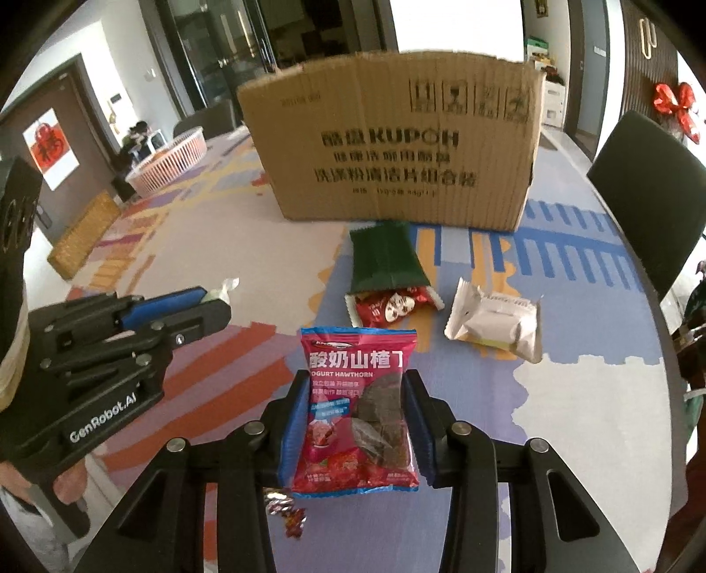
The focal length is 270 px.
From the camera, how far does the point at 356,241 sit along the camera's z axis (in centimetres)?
22.1

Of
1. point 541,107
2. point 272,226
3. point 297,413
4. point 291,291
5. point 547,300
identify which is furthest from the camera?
point 272,226

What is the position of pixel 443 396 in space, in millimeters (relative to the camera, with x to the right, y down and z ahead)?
(52, 55, 150)

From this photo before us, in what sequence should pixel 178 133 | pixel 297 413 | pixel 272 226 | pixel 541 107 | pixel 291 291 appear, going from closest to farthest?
pixel 297 413
pixel 541 107
pixel 291 291
pixel 272 226
pixel 178 133

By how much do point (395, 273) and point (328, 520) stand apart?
0.525 feet

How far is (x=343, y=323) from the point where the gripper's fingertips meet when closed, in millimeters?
68

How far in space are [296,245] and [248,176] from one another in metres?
0.23

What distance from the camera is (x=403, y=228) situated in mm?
217

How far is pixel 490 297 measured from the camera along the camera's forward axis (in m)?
0.15

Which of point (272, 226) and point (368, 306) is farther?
point (272, 226)

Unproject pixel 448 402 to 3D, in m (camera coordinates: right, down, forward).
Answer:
(0.054, 0.059, 0.147)

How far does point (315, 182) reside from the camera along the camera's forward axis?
22.1 centimetres

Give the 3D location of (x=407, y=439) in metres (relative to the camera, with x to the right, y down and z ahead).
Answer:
(0.021, 0.056, 0.102)

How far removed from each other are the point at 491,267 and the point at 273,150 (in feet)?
0.68

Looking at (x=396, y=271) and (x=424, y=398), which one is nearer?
(x=424, y=398)

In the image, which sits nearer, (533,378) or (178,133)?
(533,378)

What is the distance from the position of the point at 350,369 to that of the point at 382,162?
0.16 meters

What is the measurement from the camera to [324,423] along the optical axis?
4.09 inches

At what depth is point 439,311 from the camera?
0.18 meters

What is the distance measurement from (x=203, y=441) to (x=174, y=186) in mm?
574

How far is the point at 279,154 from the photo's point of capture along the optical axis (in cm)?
20.1

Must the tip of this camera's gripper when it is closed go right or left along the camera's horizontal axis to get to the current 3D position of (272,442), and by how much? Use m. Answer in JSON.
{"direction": "left", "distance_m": 0.026}

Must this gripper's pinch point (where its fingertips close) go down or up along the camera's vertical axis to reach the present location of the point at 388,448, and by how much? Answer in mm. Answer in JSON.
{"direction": "down", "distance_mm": 22}

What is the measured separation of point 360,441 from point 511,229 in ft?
0.70

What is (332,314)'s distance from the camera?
7.80 inches

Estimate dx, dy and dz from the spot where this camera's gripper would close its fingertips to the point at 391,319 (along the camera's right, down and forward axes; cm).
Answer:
(2.1, -2.7, 4.3)

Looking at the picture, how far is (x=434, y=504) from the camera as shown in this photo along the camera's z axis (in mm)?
114
